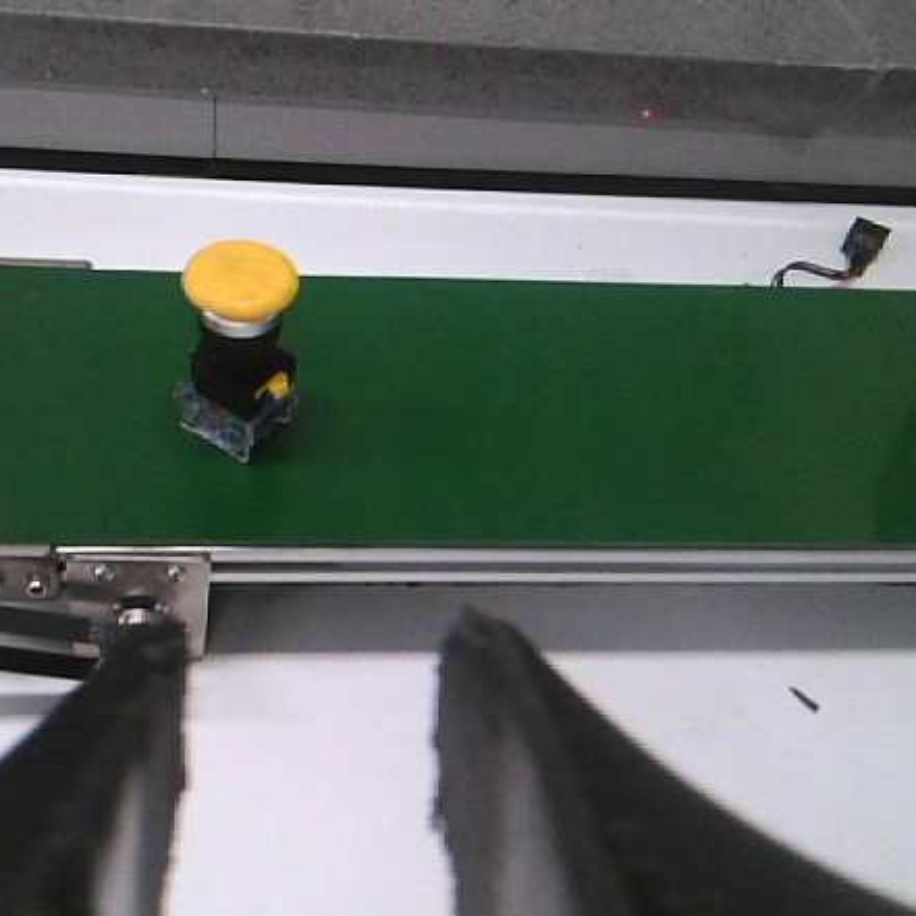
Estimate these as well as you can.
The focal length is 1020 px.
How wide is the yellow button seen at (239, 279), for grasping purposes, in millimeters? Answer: 39
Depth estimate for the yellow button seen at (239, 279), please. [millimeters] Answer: 347
